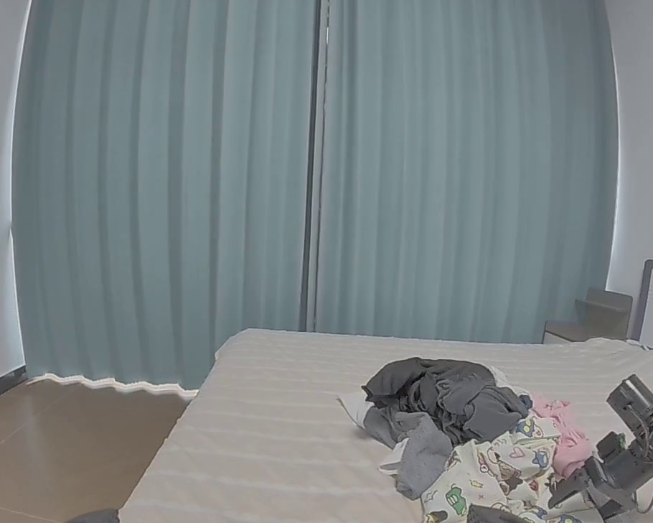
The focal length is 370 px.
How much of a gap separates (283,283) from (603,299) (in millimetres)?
1794

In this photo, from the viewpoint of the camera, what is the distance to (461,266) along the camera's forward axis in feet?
5.933

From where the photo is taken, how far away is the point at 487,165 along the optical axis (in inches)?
70.64

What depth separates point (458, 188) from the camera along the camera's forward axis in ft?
5.862

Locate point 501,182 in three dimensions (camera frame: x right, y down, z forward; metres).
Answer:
(0.877, -0.412, 1.804)

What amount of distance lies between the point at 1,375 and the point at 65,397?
1.372 ft

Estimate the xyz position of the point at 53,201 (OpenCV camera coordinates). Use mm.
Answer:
(-1388, -362, 1637)

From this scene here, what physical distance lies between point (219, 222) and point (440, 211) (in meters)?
1.046

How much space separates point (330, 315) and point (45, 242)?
5.045 ft

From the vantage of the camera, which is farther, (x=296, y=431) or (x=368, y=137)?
(x=368, y=137)

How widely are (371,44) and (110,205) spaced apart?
1483 millimetres

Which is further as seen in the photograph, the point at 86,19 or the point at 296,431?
the point at 86,19

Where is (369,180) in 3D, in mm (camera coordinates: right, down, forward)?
(199, -378, 1749)

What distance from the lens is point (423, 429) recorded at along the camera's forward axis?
55.9 centimetres

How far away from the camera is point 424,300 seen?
70.70 inches

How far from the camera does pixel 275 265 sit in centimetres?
172.1

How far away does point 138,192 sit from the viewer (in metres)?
1.681

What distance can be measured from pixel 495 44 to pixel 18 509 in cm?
280.5

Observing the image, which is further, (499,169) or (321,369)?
(499,169)

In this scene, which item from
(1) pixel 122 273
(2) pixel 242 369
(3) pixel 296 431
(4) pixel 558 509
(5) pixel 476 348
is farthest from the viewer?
(1) pixel 122 273

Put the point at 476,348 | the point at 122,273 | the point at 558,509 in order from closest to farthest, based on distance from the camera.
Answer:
the point at 558,509 → the point at 476,348 → the point at 122,273

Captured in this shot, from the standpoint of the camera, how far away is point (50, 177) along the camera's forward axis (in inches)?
64.04

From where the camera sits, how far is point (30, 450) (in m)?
1.044
